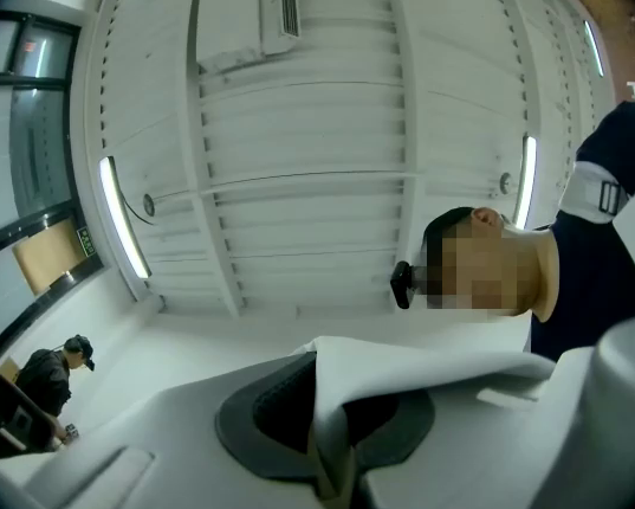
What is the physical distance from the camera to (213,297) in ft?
6.52

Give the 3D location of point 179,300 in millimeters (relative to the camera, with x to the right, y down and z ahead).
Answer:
(-1885, 621, 2036)

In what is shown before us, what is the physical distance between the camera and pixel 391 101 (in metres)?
1.14

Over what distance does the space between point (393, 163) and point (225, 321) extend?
2351mm

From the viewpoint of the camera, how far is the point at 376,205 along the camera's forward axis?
1544mm

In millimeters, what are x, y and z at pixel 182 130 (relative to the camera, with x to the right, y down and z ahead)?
(-1058, -976, 1035)

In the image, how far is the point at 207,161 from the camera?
1.34 metres

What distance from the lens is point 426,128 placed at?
1.10 m

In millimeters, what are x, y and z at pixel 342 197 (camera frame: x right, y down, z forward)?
(217, -503, 1513)

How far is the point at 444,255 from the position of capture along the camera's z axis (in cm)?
27.8

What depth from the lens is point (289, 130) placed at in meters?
1.26

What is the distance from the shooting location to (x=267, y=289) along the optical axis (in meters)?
1.92

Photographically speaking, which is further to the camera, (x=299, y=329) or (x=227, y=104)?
(x=299, y=329)

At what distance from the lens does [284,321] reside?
72.26 inches

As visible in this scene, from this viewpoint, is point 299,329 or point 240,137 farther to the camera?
point 299,329

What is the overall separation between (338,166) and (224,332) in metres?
1.99

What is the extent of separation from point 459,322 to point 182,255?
312.6 centimetres

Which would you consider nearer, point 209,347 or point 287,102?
point 287,102

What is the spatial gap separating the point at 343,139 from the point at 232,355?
7.018 ft

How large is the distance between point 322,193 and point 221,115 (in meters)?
1.11

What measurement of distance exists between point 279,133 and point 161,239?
1726mm
